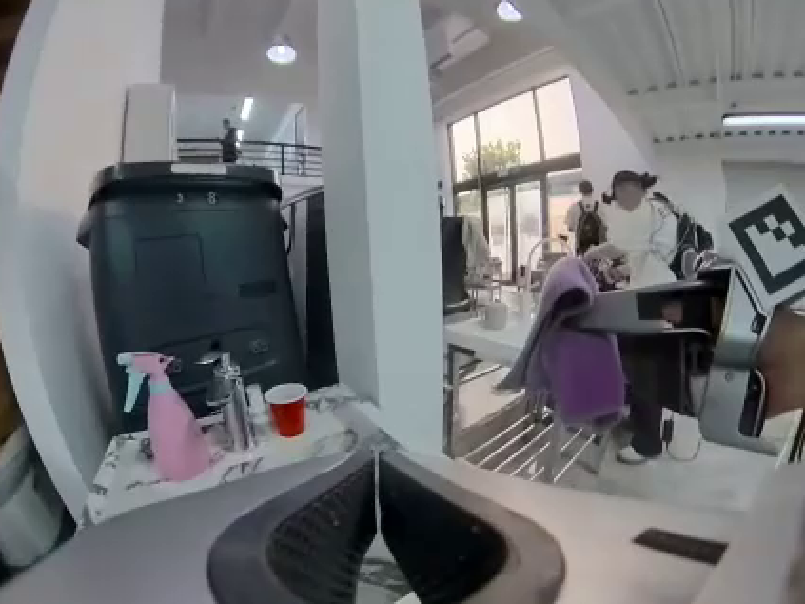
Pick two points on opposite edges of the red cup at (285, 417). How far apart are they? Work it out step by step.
Real size ≈ 9.2 cm
Opposite edges: (285, 383), (285, 437)
Size in the image = 437 − 383 = 54 px
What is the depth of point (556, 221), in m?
4.48
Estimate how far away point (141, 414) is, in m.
0.58
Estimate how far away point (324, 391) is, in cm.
55.7
